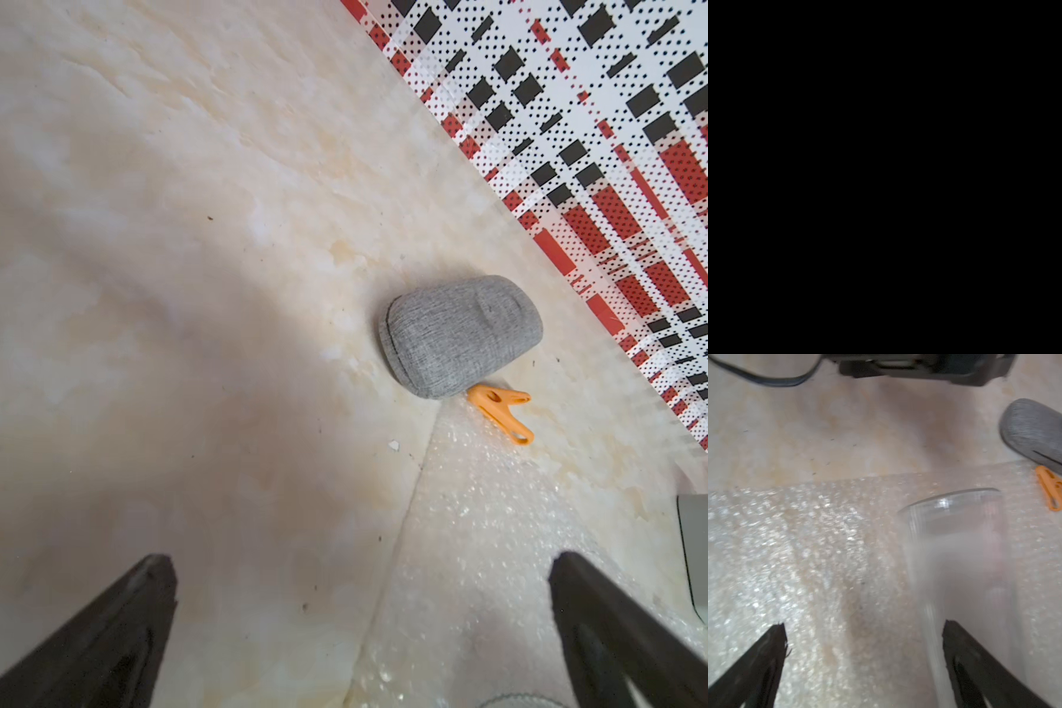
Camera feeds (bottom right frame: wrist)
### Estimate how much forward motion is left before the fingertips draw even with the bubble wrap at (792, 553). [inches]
4 in

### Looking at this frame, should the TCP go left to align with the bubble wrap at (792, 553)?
yep

